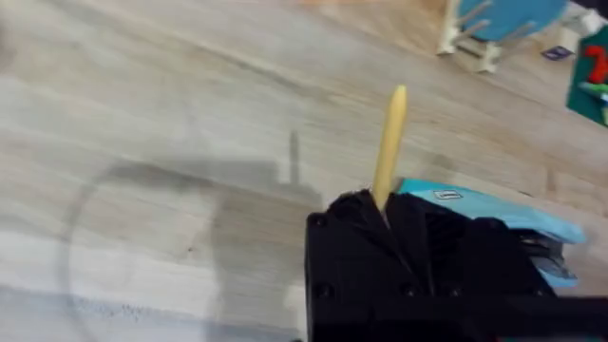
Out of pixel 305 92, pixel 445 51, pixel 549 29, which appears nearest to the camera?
pixel 305 92

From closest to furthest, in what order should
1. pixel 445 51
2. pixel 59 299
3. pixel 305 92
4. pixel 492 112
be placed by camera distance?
pixel 59 299 < pixel 305 92 < pixel 445 51 < pixel 492 112

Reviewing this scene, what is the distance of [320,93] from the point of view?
41.4 centimetres

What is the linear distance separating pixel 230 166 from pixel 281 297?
15.7cm

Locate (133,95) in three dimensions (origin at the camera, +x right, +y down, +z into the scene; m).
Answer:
(-0.174, -0.082, 0.358)

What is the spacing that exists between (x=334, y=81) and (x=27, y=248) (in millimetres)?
363

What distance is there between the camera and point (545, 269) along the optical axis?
0.42m

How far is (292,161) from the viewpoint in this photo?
400 mm

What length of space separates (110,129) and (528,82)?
0.55m

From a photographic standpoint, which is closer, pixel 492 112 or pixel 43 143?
pixel 43 143

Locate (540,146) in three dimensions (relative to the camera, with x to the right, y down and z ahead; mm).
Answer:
(346, -40, 501)

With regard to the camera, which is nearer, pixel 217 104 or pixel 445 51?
pixel 217 104

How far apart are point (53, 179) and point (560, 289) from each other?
64.9 centimetres

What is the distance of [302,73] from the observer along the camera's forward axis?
0.41 metres

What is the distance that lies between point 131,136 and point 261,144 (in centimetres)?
13.5

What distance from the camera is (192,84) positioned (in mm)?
375

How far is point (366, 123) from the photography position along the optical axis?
1.406 ft

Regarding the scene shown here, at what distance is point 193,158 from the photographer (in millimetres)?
371

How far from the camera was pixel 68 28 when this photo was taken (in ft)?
1.13

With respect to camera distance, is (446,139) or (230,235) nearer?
(230,235)

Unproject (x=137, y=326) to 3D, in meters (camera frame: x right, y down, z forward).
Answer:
(-0.164, 0.152, 0.346)

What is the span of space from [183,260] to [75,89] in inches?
7.99

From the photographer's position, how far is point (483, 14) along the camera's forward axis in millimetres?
432
